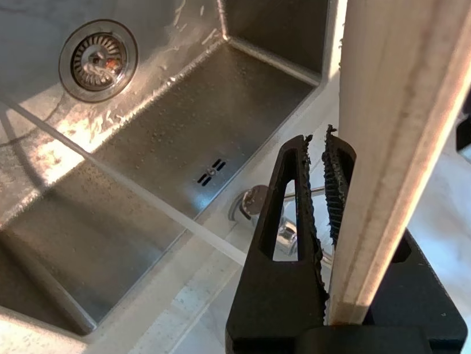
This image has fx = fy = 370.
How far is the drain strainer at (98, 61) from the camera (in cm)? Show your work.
Physical size ≈ 11.1 cm
Endpoints: (98, 20), (98, 101)
Size in the image = 101 - 20 = 81 px
Distance from the camera = focal length × physical size / size in the image = 370 × 11.1 / 81 = 50.7 cm
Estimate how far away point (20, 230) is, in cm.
47.6
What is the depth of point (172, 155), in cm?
55.5
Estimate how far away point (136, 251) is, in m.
0.481
